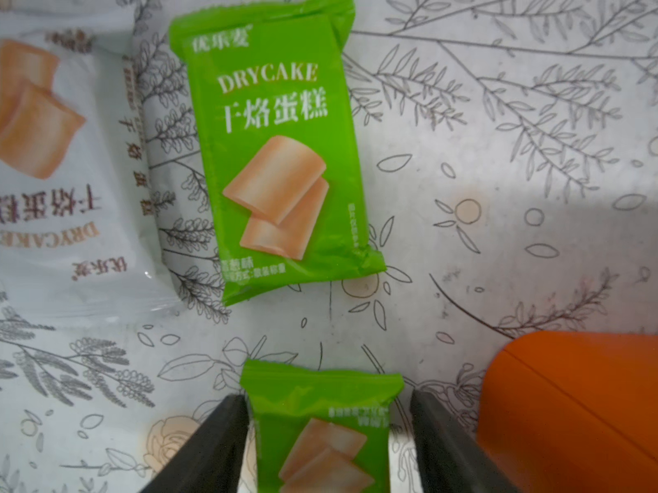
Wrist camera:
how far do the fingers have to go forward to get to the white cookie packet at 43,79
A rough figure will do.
2 cm.
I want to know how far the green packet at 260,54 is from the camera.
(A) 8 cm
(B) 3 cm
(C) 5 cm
(A) 8 cm
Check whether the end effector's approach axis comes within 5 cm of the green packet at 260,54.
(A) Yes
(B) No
(B) No
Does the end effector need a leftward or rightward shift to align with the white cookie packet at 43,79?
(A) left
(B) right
(A) left
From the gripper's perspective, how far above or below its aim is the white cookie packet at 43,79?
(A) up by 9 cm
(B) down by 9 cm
(A) up by 9 cm
